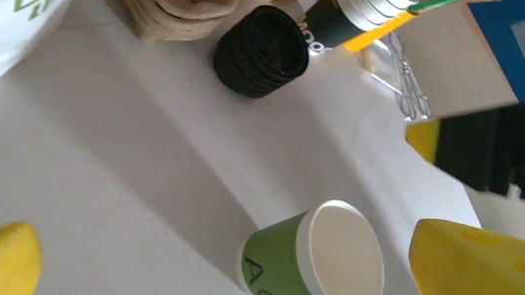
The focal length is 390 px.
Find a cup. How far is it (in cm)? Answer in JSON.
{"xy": [332, 267], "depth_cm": 35.2}
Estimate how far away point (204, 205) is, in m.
0.38
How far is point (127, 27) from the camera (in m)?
0.41
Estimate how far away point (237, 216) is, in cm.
39.3
